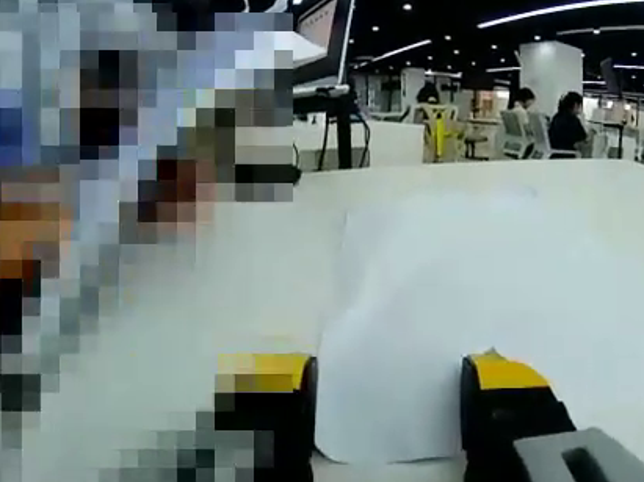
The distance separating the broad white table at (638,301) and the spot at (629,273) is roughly 0.041 meters.
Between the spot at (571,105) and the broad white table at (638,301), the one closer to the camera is the broad white table at (638,301).
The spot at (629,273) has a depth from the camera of 0.152 meters.
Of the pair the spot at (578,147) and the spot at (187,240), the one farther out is the spot at (578,147).
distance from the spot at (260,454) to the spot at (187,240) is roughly 0.235 meters
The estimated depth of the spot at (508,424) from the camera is 0.062 meters.
